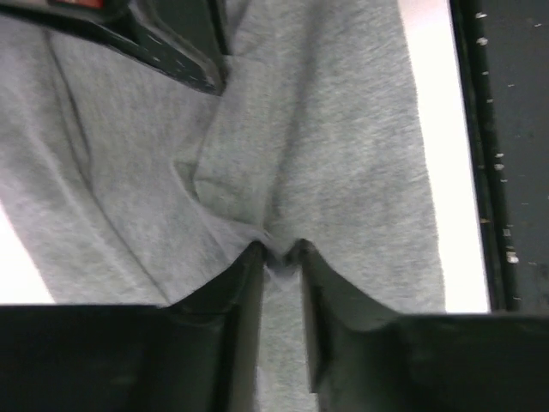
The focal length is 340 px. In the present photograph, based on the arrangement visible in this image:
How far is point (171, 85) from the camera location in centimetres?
16.8

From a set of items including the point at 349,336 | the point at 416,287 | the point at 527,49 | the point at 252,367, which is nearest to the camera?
the point at 349,336

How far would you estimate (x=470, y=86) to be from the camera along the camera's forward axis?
147 millimetres

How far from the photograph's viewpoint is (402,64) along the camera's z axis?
14.9cm

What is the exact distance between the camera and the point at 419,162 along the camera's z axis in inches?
6.23

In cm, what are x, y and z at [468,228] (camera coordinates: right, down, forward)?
(9.2, 1.1, 16.2)

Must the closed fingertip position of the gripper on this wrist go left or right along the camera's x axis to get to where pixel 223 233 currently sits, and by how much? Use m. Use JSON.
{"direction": "left", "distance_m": 0.029}

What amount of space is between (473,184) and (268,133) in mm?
100

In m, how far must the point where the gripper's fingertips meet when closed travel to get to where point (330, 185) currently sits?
0.04

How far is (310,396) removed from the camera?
7.4 cm

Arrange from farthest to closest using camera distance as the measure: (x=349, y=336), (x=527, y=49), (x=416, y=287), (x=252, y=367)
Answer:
1. (x=416, y=287)
2. (x=527, y=49)
3. (x=252, y=367)
4. (x=349, y=336)

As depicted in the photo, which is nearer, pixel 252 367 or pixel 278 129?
pixel 252 367

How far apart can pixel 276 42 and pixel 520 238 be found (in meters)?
0.15

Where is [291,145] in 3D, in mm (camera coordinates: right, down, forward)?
(6, -30, 166)

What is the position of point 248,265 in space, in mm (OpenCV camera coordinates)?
(-10, 19, 110)

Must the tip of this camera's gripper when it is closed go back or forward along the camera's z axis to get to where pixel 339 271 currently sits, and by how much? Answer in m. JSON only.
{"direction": "forward", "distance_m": 0.029}

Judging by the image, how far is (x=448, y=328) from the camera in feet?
0.11

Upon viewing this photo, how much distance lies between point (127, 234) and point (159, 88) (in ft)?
0.26

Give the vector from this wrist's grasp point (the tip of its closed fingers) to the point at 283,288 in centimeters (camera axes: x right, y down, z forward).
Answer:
(0.2, 2.5, 3.2)

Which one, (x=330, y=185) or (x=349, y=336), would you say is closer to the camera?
(x=349, y=336)

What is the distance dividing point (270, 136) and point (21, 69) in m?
0.13

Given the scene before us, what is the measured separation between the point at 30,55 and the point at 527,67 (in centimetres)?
22.9

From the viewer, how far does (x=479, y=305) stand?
170 millimetres

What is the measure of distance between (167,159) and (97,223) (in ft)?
0.17

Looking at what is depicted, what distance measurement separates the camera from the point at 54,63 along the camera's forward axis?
16.9 cm

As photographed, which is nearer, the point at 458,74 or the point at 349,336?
the point at 349,336

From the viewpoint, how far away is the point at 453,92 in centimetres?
14.9
